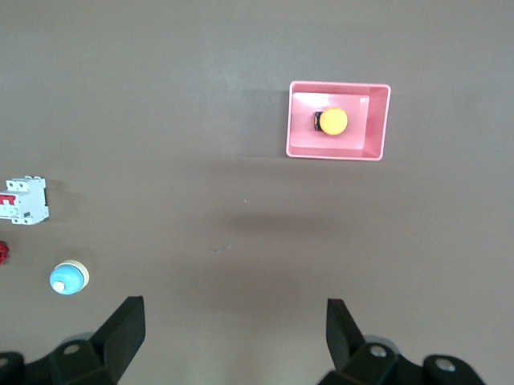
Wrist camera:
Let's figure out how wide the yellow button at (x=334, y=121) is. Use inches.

About 1.6 inches.

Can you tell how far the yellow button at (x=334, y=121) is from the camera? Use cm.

44.2 centimetres from the camera.

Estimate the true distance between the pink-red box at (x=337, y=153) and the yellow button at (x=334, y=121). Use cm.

They're about 7.5 centimetres apart.

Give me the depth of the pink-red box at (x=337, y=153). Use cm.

Roughly 50.4 centimetres from the viewpoint.

